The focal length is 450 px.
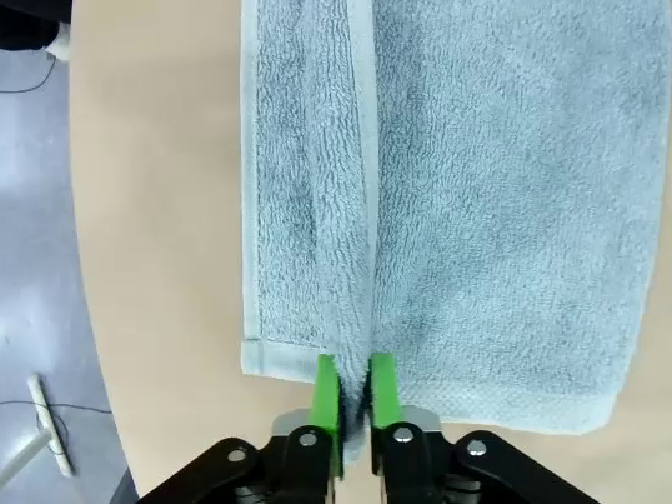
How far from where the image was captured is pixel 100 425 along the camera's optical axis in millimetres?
1464

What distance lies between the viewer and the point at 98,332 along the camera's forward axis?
0.708 ft

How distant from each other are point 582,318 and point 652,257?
41 millimetres

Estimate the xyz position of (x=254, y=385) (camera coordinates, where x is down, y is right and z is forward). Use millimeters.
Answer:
(63, -39, 205)

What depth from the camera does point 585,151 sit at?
0.498ft

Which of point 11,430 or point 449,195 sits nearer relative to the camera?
point 449,195

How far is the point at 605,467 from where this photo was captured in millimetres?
187

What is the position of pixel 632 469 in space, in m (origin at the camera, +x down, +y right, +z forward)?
(0.115, 0.157, 0.184)

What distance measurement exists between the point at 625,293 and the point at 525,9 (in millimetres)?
121

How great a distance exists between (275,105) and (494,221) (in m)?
0.095

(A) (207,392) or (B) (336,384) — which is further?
(A) (207,392)

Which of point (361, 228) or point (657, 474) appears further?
point (657, 474)

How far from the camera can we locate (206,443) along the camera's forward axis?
221mm

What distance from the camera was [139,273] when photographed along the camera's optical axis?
0.660 ft

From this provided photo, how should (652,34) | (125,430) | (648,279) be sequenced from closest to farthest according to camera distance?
(652,34) → (648,279) → (125,430)

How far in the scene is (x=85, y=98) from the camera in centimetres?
18.5

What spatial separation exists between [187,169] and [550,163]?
0.146 meters

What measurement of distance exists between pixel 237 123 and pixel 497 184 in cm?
10.4

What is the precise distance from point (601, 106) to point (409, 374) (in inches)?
5.23

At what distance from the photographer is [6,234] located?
1304mm

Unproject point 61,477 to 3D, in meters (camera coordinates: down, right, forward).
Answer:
(1.017, -1.273, 1.632)

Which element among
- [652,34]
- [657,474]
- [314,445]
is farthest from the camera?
[657,474]

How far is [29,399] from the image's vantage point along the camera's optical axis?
1515mm
